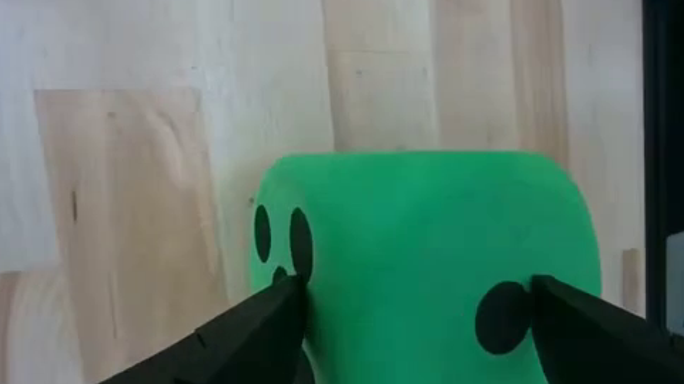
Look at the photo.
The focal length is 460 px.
<question>I'm trying to aim at the green die — tell me the sideways and up/down shift.</question>
<answer>0.4 cm left, 2.3 cm up</answer>
